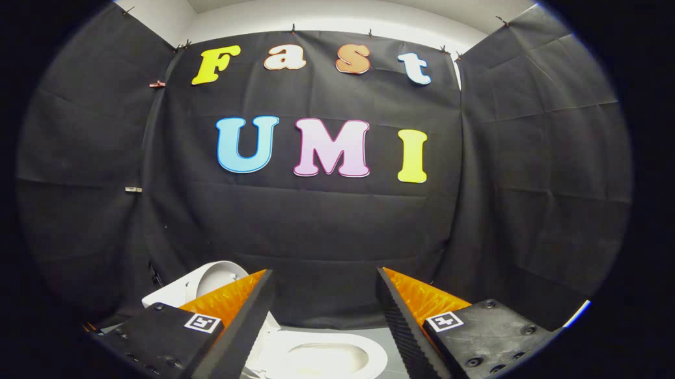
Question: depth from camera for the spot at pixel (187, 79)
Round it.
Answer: Roughly 34 inches

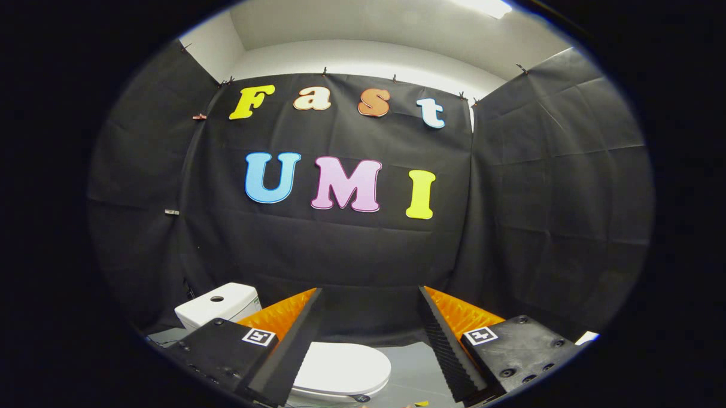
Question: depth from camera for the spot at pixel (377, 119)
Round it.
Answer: Roughly 42 inches

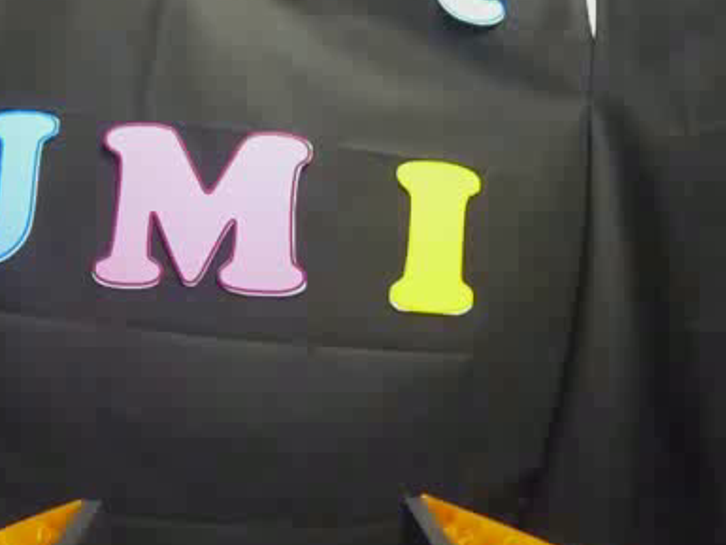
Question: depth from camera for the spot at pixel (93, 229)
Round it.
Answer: Roughly 37 inches

